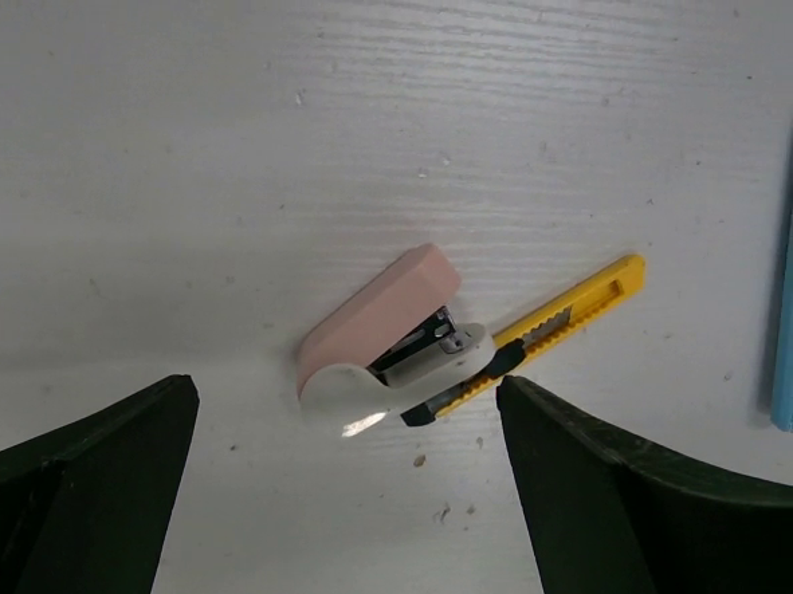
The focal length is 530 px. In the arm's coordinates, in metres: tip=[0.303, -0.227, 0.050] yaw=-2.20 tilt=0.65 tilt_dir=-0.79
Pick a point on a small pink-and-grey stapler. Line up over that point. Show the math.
Small pink-and-grey stapler: at (392, 349)
Going straight down, the gripper lands at: (343, 372)
Gap right in the picture ≈ 0.016 m
Gap up in the picture ≈ 0.005 m
Picture right, in the arm's axes = (cos(yaw), sin(yaw)) = (cos(-2.20), sin(-2.20)) = (-0.589, -0.808)
Picture up, in the arm's axes = (-sin(yaw), cos(yaw)) = (0.808, -0.589)
Move = gap right × picture right + gap up × picture up = 0.016 × (-0.589, -0.808) + 0.005 × (0.808, -0.589) = (-0.005, -0.016) m
New position = tip + move = (0.303, -0.227) + (-0.005, -0.016) = (0.298, -0.243) m
Distance to move = √((-0.005)² + (-0.016)²) = 0.017 m
Lined up before moving (within 0.02 m)? 0.017 < 0.02, so yes
